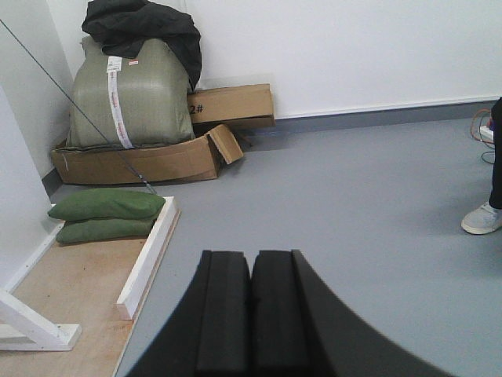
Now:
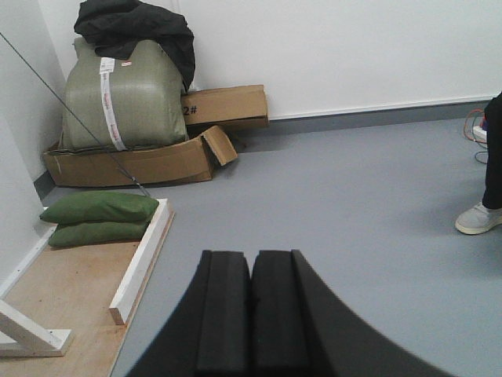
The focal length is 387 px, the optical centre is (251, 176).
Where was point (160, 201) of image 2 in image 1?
[166, 199]
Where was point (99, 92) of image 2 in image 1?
[106, 90]
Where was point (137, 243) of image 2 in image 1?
[144, 240]
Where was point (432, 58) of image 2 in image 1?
[439, 58]
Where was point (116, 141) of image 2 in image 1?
[123, 139]
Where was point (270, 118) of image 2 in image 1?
[275, 117]
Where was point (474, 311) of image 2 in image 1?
[479, 310]
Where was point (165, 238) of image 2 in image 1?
[171, 235]
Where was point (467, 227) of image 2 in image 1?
[473, 227]
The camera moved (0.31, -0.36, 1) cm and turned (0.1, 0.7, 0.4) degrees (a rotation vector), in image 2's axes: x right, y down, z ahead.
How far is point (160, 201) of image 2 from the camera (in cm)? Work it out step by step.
In image 1: (166, 199)
Lens distortion: small
Corrected for the turn = (166, 199) rotated by (-0.1, -0.7, -0.4) degrees = (161, 200)
Parallax in x = 161 - 160 = 1 px, too small to triangulate
Depth ~ 177.1 cm
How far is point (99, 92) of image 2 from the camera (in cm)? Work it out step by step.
In image 1: (106, 90)
Lens distortion: small
Corrected for the turn = (106, 90) rotated by (-0.1, -0.7, -0.4) degrees = (100, 91)
Parallax in x = 100 - 99 = 1 px, too small to triangulate
Depth ~ 191.7 cm
